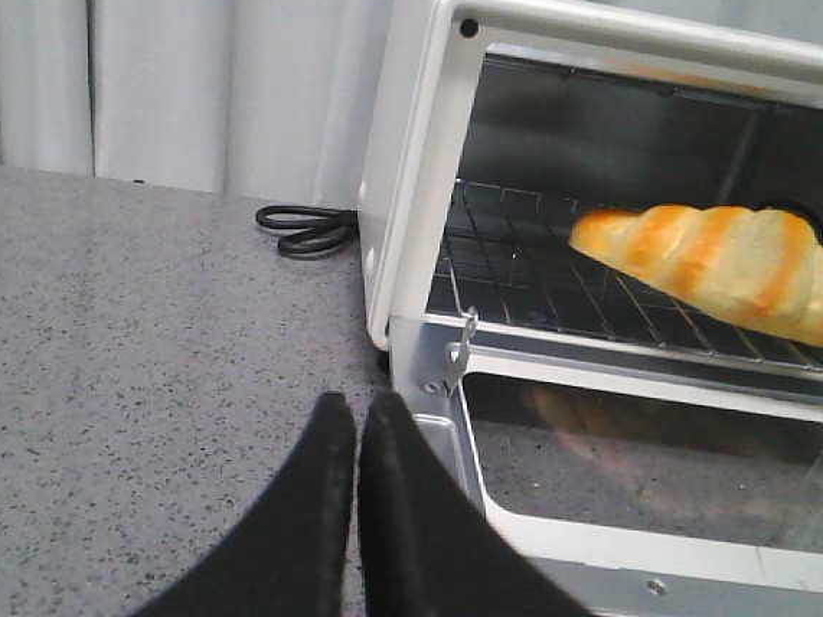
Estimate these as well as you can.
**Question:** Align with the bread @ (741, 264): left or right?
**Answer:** Right.

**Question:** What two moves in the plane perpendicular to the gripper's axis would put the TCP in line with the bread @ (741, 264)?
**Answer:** Right by 17.7 cm and down by 5.3 cm.

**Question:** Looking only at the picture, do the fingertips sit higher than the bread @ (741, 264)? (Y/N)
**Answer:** N.

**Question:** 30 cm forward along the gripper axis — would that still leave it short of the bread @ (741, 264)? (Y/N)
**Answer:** N.

